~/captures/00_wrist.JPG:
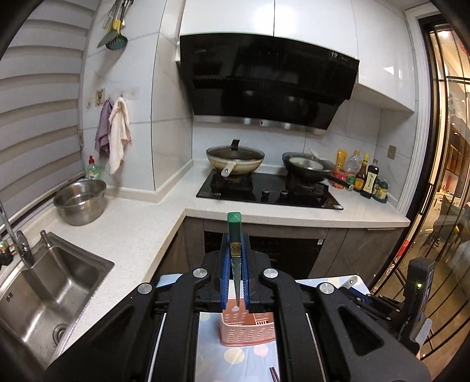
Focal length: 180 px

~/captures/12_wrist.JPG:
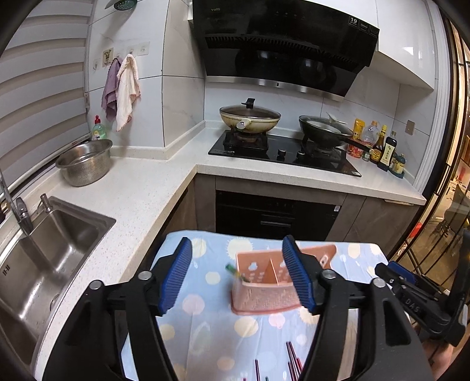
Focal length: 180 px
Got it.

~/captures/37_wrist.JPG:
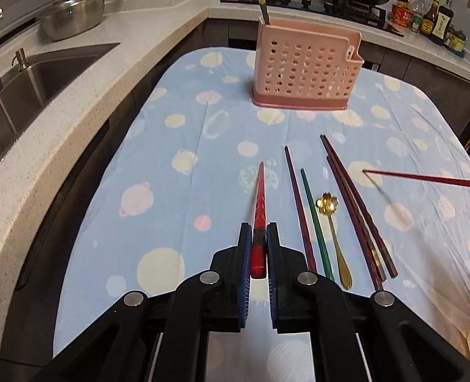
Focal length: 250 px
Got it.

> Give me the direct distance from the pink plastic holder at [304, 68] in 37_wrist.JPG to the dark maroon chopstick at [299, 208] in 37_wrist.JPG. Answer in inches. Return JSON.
{"result_in": 8.8}
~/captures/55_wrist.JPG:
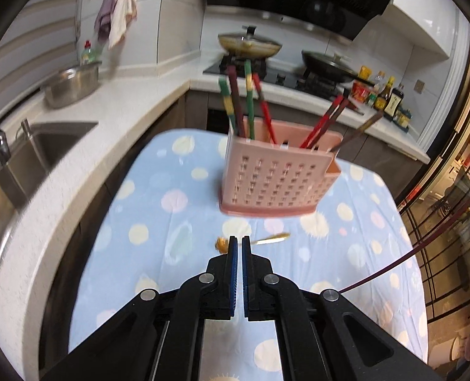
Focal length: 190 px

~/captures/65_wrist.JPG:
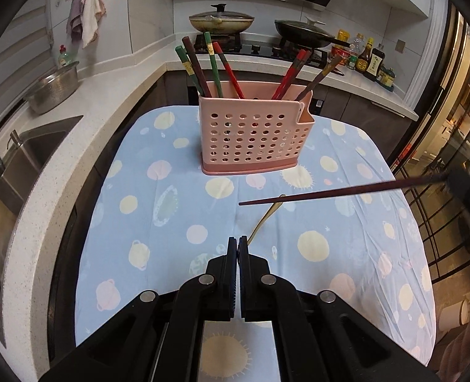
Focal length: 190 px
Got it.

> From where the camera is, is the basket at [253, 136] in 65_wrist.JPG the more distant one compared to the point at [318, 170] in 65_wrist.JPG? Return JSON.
{"result": false}
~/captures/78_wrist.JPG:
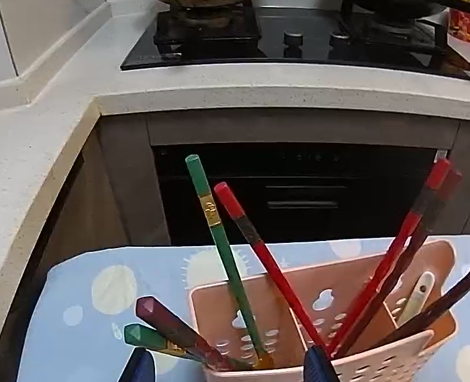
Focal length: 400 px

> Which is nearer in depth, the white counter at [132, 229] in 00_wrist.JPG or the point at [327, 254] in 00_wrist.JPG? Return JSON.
{"result": "white counter at [132, 229] in 00_wrist.JPG"}
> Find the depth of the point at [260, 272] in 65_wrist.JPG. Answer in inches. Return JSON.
{"result_in": 3.3}
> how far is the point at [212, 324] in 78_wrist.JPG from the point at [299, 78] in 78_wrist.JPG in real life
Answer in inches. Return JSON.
{"result_in": 20.3}
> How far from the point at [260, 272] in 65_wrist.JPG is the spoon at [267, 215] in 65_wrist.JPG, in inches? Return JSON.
{"result_in": 7.9}
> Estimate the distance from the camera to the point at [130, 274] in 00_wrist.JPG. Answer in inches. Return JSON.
{"result_in": 15.5}
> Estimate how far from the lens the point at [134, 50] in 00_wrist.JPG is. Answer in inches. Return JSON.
{"result_in": 19.4}
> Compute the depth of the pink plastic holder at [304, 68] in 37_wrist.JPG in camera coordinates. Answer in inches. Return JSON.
{"result_in": 13.6}
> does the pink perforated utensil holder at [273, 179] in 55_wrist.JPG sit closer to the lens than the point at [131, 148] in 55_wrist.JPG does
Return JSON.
{"result": true}
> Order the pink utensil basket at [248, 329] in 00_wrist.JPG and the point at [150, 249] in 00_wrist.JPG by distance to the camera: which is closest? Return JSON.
{"result": "pink utensil basket at [248, 329] in 00_wrist.JPG"}
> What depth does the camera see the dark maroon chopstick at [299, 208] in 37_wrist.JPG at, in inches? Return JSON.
{"result_in": 11.2}
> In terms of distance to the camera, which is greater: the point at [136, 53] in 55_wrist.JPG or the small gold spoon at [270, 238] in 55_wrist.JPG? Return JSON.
{"result": "point at [136, 53] in 55_wrist.JPG"}
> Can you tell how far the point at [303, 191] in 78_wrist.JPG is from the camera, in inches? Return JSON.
{"result_in": 31.4}
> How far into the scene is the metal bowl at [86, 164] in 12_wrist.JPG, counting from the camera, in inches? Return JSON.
{"result_in": 19.4}
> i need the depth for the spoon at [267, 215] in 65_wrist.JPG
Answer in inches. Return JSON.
{"result_in": 11.1}
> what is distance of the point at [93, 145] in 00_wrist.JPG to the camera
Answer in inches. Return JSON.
{"result_in": 26.4}
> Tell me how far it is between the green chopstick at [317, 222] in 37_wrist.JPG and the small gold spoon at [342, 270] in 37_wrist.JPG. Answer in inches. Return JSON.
{"result_in": 2.5}
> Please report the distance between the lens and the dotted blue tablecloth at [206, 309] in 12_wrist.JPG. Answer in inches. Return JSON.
{"result_in": 12.0}
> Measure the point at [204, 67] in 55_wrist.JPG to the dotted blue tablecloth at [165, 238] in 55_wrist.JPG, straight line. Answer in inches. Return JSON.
{"result_in": 33.0}
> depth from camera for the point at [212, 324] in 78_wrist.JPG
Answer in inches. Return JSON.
{"result_in": 9.4}
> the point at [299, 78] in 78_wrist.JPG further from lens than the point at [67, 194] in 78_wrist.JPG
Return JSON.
{"result": true}
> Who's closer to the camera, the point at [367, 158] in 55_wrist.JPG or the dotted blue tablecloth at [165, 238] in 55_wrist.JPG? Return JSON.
{"result": "dotted blue tablecloth at [165, 238] in 55_wrist.JPG"}
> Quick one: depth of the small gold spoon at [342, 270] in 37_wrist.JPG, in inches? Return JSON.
{"result_in": 9.4}
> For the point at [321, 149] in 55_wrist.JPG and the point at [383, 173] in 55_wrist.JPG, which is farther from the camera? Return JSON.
{"result": "point at [383, 173] in 55_wrist.JPG"}
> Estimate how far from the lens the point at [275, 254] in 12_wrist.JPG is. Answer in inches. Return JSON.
{"result_in": 11.1}
